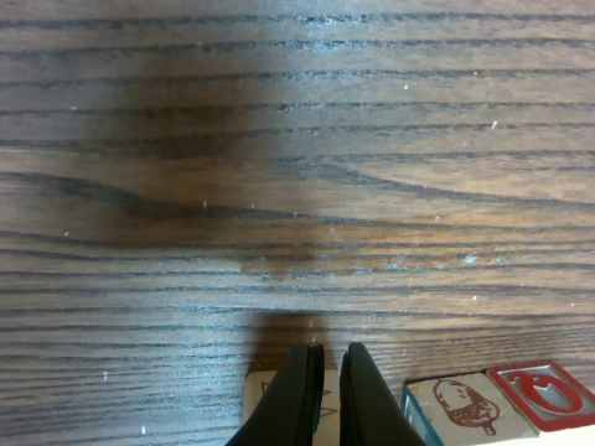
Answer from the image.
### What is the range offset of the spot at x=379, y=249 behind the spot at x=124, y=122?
~2.1 centimetres

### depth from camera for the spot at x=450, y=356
~13.6 centimetres

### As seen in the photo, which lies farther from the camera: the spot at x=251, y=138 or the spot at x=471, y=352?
the spot at x=471, y=352

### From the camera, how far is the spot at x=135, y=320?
~11.3 centimetres

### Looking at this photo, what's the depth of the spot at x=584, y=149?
~11.9 centimetres

